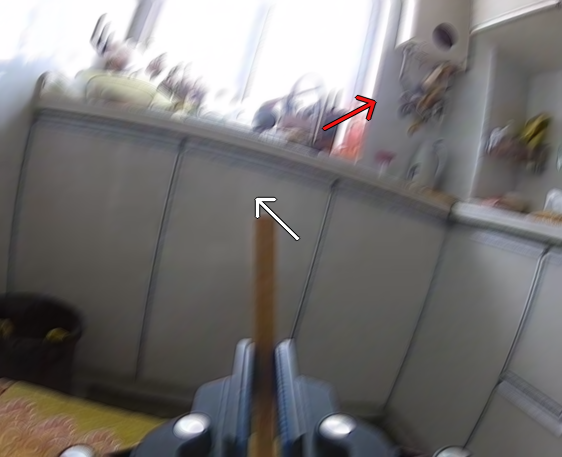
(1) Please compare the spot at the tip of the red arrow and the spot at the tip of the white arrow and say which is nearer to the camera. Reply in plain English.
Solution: Going with the spot at the tip of the white arrow.
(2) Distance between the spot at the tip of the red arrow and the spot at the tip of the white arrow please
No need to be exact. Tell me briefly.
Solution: Around 36 inches, point to point.
